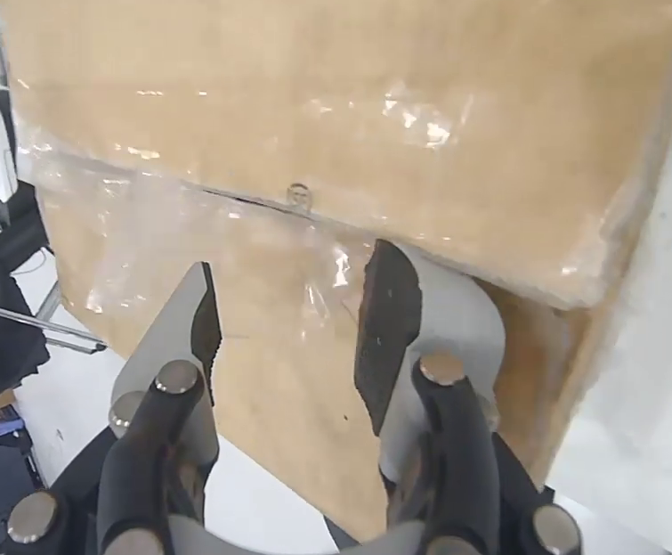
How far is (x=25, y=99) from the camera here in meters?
0.223

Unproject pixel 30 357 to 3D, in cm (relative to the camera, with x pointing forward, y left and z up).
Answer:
(170.6, 130.5, -34.3)

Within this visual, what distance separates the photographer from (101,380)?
100.68 inches

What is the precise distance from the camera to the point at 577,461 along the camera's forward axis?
26.8cm

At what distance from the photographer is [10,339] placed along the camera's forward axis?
1644 millimetres

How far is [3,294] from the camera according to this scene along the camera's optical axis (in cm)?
165.8

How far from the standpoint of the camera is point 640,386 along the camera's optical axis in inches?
9.15

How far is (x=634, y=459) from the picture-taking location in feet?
0.808

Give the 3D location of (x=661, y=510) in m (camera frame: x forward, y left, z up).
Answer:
(0.245, -0.189, -0.135)

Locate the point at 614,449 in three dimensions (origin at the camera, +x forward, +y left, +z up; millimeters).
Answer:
(251, -162, -100)

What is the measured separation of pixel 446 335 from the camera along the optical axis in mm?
92

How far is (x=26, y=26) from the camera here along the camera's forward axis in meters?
0.206

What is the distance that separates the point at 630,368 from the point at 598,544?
54.1 cm
